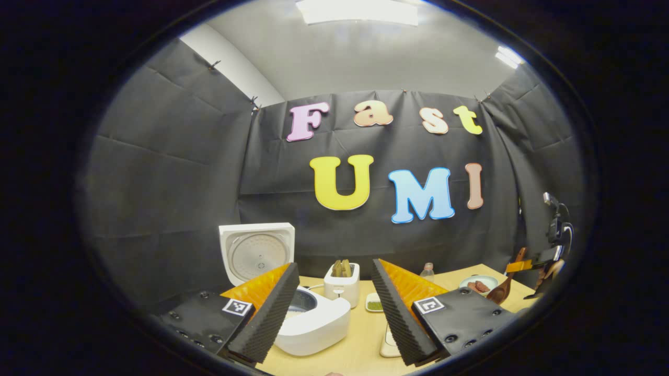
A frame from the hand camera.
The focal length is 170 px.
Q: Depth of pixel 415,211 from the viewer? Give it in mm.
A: 814 millimetres, roughly.
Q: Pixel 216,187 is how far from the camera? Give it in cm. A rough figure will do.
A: Around 82 centimetres.
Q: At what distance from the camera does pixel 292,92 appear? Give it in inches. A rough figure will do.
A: 104 inches.
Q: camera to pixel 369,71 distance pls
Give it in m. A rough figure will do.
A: About 1.89 metres.
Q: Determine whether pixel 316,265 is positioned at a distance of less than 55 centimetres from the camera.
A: nope
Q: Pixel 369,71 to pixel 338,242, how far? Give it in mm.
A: Just about 2642 millimetres.
